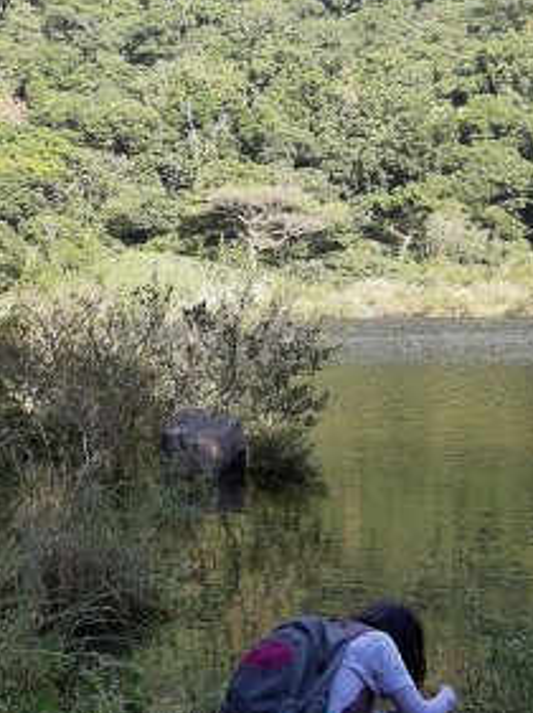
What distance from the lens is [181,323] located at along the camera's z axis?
13.9 metres

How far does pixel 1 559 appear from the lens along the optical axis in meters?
3.66

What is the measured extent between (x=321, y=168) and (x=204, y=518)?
3974cm

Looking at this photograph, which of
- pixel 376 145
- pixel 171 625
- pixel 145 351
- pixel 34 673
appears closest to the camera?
pixel 34 673

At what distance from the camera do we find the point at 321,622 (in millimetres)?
3443

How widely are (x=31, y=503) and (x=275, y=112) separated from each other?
45559 millimetres

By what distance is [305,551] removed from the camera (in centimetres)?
867

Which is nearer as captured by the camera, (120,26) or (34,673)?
(34,673)

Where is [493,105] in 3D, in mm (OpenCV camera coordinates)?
(8075, -8941, 49827)

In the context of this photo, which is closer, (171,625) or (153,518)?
(171,625)

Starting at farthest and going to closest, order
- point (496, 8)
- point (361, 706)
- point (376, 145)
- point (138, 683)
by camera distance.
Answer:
point (496, 8) → point (376, 145) → point (138, 683) → point (361, 706)

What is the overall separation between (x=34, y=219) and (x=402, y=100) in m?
17.5

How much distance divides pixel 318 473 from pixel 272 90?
42012mm

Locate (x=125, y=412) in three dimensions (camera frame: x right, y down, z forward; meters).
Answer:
(-1.05, 0.41, 10.42)

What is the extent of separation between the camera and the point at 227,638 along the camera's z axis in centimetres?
623

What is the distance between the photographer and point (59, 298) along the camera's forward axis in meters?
13.3

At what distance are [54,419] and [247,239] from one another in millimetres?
34267

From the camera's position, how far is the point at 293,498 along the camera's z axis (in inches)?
439

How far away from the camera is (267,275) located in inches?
1627

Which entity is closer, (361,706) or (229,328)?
(361,706)

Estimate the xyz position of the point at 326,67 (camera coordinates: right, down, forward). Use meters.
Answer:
(2.36, -11.46, 55.35)

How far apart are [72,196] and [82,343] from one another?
105 ft

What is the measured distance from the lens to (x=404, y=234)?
151 ft
